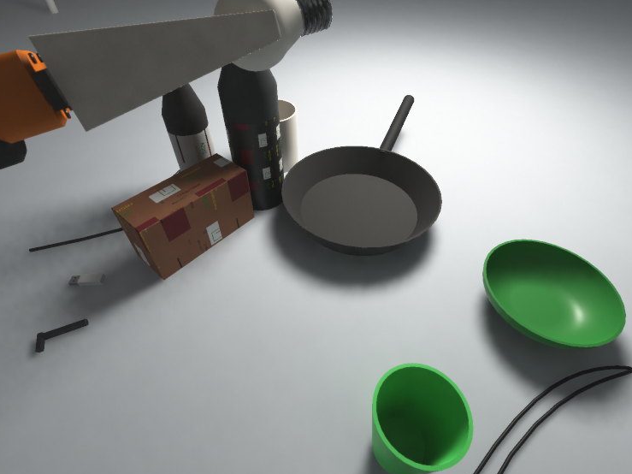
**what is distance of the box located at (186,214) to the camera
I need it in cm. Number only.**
43

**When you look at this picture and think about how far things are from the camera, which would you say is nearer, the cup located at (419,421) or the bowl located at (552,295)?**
cup

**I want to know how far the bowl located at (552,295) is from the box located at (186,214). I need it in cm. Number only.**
47

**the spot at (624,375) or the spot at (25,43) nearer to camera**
spot at (624,375)

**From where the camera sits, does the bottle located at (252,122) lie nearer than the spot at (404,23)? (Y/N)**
Y.

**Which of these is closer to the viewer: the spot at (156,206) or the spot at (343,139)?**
spot at (156,206)

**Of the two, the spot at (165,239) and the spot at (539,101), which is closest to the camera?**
spot at (165,239)

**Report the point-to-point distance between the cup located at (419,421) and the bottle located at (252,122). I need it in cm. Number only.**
38

